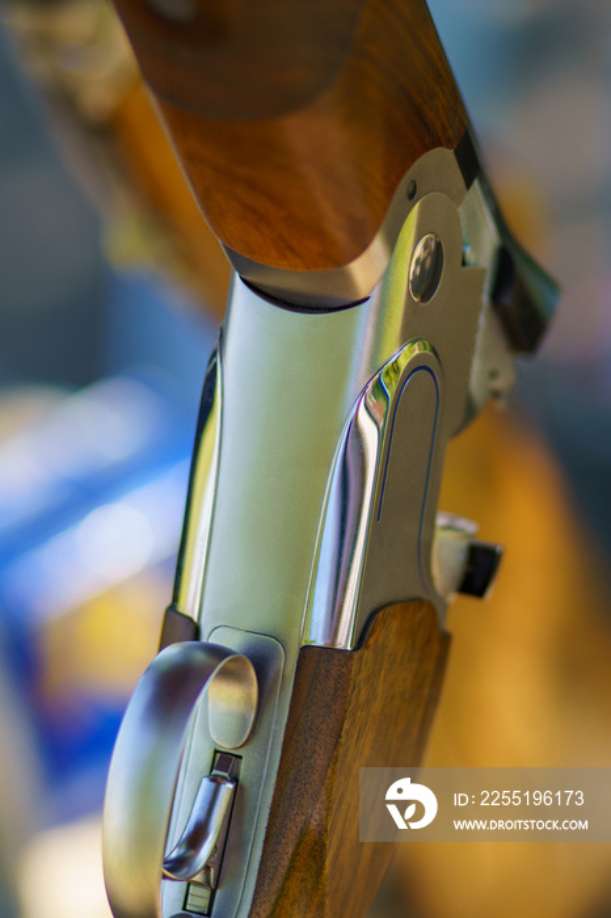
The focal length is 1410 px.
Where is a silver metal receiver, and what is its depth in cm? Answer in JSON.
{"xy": [315, 512], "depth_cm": 27.3}
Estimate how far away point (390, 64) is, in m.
0.247
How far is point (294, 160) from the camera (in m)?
0.244
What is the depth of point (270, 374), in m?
0.278
